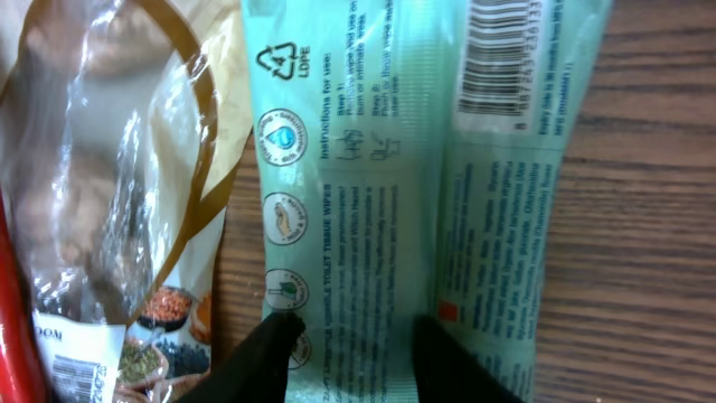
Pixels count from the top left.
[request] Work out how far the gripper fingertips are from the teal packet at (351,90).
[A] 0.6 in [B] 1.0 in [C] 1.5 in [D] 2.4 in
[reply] D
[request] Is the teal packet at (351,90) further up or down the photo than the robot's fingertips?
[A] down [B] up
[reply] B
